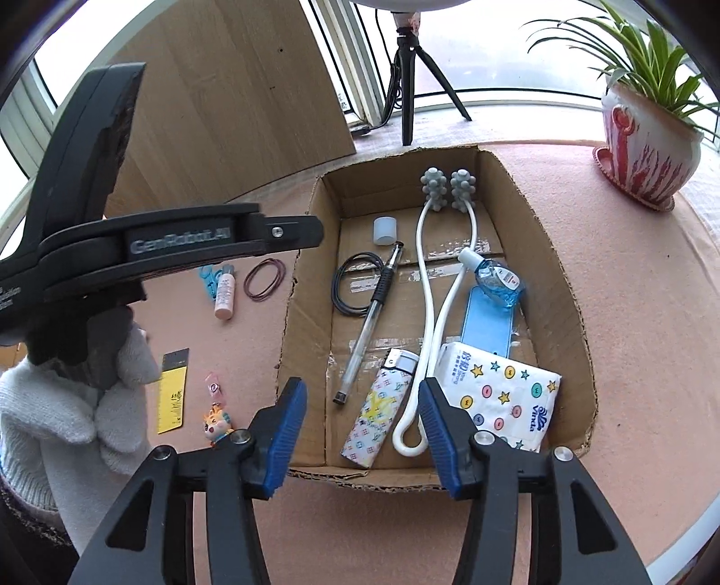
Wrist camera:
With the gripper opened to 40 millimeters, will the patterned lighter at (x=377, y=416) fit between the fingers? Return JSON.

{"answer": true}

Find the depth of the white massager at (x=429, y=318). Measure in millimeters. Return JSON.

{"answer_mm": 191}

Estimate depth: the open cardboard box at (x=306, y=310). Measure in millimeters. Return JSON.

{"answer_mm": 192}

